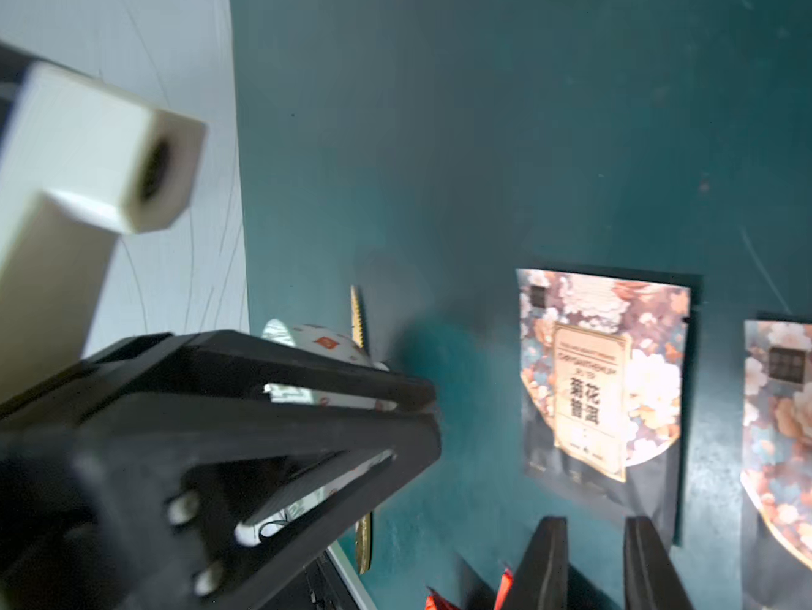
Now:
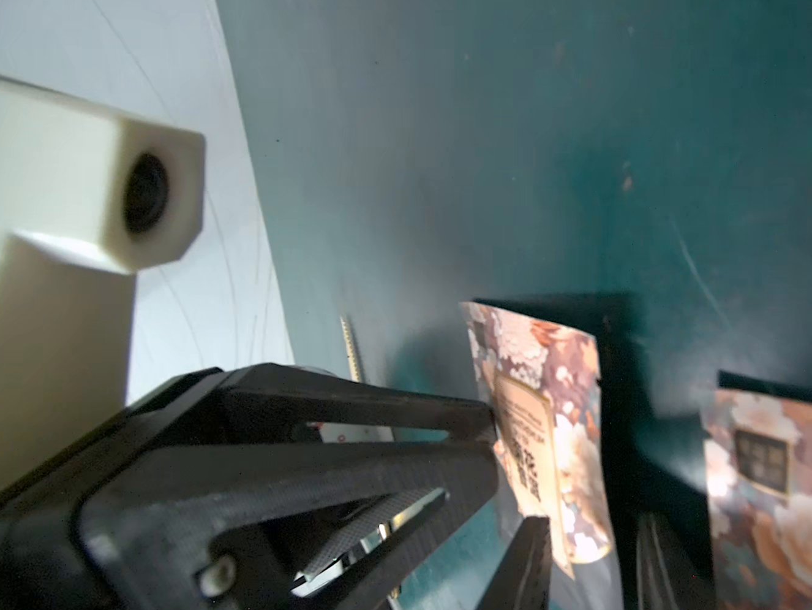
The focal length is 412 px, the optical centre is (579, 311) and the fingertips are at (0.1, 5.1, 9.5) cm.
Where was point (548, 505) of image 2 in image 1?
[609, 423]
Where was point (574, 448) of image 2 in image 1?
[647, 374]
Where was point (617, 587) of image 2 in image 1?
[672, 473]
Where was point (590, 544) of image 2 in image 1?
[650, 445]
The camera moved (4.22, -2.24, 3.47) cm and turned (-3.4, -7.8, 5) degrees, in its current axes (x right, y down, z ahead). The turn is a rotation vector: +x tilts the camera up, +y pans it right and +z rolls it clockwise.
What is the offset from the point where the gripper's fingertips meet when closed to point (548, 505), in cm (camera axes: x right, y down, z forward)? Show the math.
In image 1: (609, 423)
Lens distortion: small
With the camera's turn undone = (609, 423) rotated by (3.4, 7.8, -5) degrees = (674, 394)
Shift in x = 674 - 548 = 126 px
Pixels from centre = 674 - 579 = 95 px
Depth = (focal length * move right - pixels from centre * move ahead) / shift = (412 * 4.22 - 95 * 3.47) / 126 = (1738.64 - 329.65) / 126 = 1408.99 / 126 = 11.2 cm
Right of the camera ~ -0.8 cm
Down from the camera ~ 4.9 cm
From the fingertips = (right, down, depth) - fingertips = (-0.8, 4.9, 11.2) - (0.1, 5.1, 9.5) = (-0.9, -0.2, 1.7) cm
If I closed now, would that point be between the fingertips? no
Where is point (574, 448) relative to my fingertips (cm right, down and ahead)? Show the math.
In image 1: (647, 374)
Lens distortion: small
With the camera's turn undone = (647, 374) rotated by (3.4, 7.8, -5) degrees = (710, 342)
Shift in x = 710 - 574 = 136 px
Pixels from centre = 710 - 579 = 131 px
Depth = (focal length * move right - pixels from centre * move ahead) / shift = (412 * 4.22 - 131 * 3.47) / 136 = (1738.64 - 454.57) / 136 = 1284.07 / 136 = 9.4 cm
Right of the camera ~ -0.1 cm
Down from the camera ~ 2.9 cm
From the fingertips = (right, down, depth) - fingertips = (-0.1, 2.9, 9.4) - (0.1, 5.1, 9.5) = (-0.2, -2.2, -0.1) cm
If I closed now, would that point be between the fingertips? no
